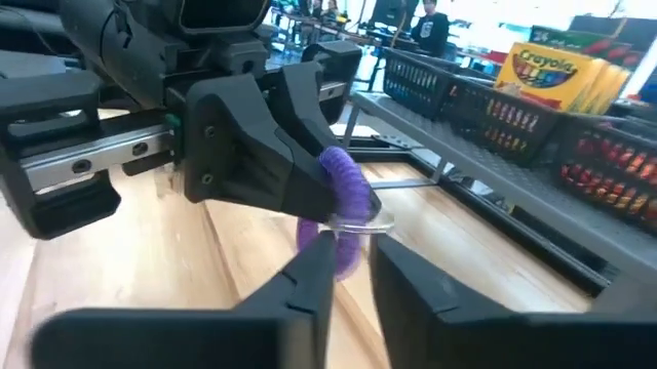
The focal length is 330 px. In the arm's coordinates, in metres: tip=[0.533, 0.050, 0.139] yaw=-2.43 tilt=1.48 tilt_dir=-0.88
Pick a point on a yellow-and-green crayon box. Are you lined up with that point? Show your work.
Yellow-and-green crayon box: at (548, 75)
Where the gripper would land, going straight down: below the image
Offset right in the image ~ 0.181 m
Offset up in the image ~ 0.224 m
Image right, in the arm's axes = (cos(yaw), sin(yaw)) = (cos(-2.43), sin(-2.43)) = (-0.757, -0.653)
Image up, in the arm's axes = (-sin(yaw), cos(yaw)) = (0.653, -0.757)
Move = offset right * image right + offset up * image up = 0.181 * (-0.757, -0.653) + 0.224 * (0.653, -0.757) = (0.009, -0.288) m
Goal = tip + move = (0.533, 0.050) + (0.009, -0.288) = (0.542, -0.238) m
Distance to move = sqrt(0.009**2 + (-0.288)**2) = 0.288 m
Lined up (within 0.02 m)? 0.288 >= 0.02, so no
